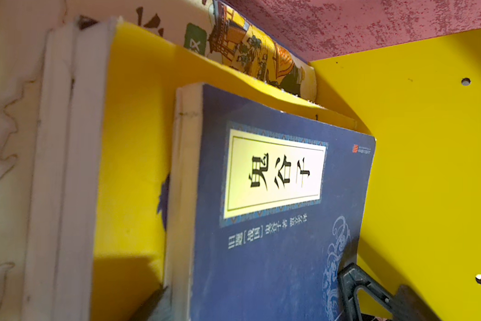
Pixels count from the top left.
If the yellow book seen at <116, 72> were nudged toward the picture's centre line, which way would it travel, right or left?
right
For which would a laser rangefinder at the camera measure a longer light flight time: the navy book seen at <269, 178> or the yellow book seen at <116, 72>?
the navy book
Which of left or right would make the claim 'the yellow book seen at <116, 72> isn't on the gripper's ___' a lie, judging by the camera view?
left
